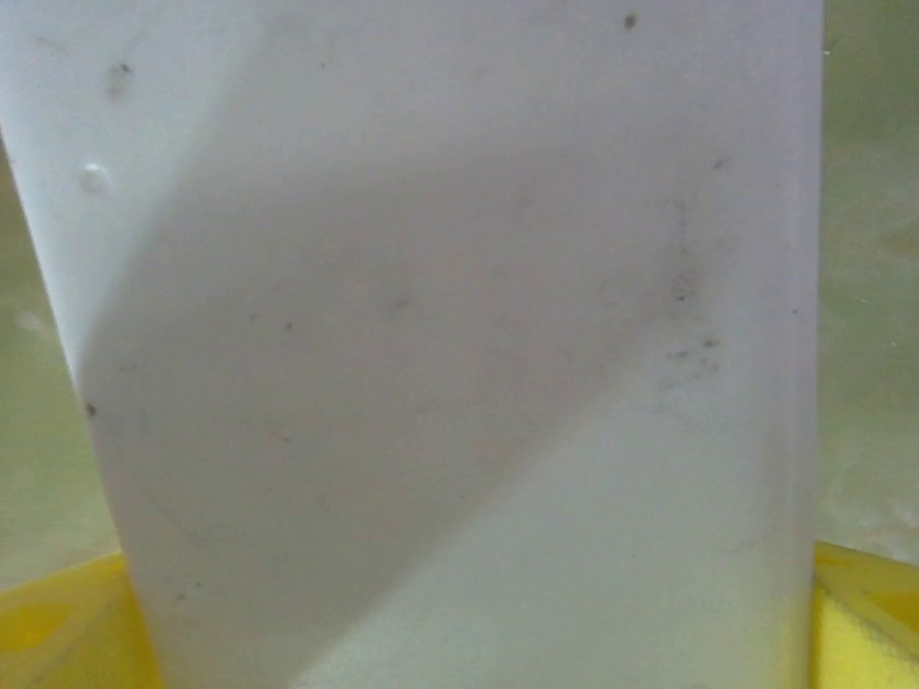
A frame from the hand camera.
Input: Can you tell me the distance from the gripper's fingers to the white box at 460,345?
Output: about 4.8 cm
